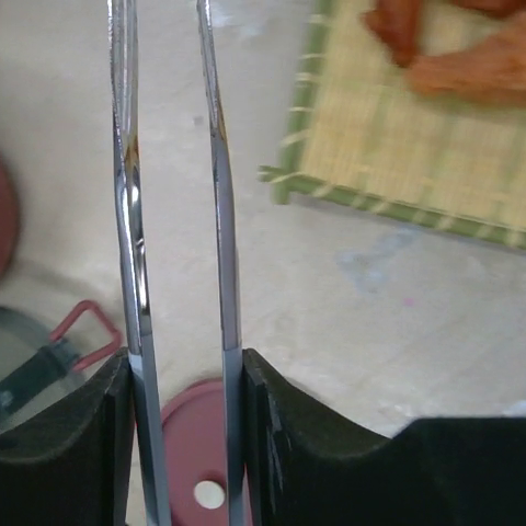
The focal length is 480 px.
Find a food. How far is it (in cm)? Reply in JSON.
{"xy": [506, 71], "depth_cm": 20.4}
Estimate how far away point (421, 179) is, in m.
0.248
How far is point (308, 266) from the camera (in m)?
0.285
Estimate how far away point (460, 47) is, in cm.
23.2
